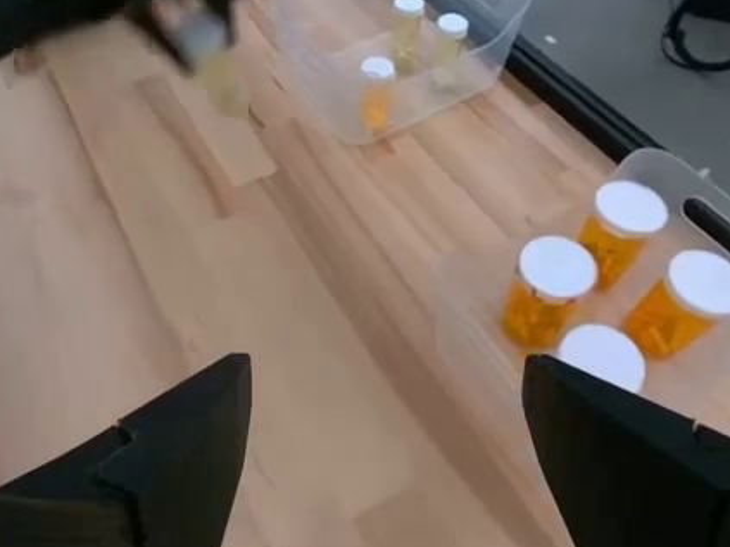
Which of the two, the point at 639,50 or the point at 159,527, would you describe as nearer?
the point at 159,527

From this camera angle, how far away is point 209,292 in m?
0.40

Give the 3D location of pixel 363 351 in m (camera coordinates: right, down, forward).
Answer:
(-0.002, 0.053, 0.381)

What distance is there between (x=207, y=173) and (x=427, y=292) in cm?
21.2

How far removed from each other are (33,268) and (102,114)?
175 mm

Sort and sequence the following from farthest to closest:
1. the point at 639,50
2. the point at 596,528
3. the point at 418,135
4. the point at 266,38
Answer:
the point at 639,50, the point at 266,38, the point at 418,135, the point at 596,528

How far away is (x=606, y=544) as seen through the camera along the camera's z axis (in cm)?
8.1

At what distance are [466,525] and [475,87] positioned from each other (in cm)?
38.3

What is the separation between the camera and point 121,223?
0.44 metres

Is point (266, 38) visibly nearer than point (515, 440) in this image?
No

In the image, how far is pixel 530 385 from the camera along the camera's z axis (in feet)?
0.35

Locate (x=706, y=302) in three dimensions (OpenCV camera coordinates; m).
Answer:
(0.196, 0.017, 0.328)

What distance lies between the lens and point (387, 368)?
37.5cm

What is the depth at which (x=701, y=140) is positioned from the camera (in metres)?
1.81

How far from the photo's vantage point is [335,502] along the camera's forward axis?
1.068 ft

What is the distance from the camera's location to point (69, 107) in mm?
514

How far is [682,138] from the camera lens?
181.2cm

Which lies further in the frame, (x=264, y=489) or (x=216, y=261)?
(x=216, y=261)

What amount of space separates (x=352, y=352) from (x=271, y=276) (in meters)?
0.09

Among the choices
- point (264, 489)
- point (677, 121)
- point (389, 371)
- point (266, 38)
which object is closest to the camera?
point (264, 489)

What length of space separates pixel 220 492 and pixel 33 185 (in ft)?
1.53

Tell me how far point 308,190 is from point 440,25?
187mm

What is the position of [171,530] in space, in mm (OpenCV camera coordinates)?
(-24, 31, 67)
